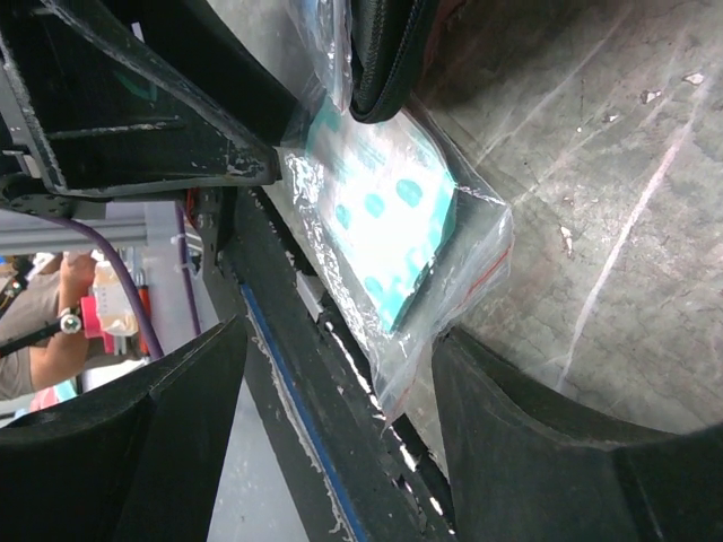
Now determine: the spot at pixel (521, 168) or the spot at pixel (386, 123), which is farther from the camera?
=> My answer is the spot at pixel (386, 123).
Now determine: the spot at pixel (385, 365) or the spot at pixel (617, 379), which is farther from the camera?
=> My answer is the spot at pixel (385, 365).
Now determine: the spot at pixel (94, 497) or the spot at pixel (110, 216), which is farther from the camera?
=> My answer is the spot at pixel (110, 216).
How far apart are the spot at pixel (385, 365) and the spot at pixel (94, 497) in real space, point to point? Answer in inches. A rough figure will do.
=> I get 5 in.
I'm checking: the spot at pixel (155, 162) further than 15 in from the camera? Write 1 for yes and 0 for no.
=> 0
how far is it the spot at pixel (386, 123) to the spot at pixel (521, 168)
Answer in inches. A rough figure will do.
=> About 2 in, straight-line.
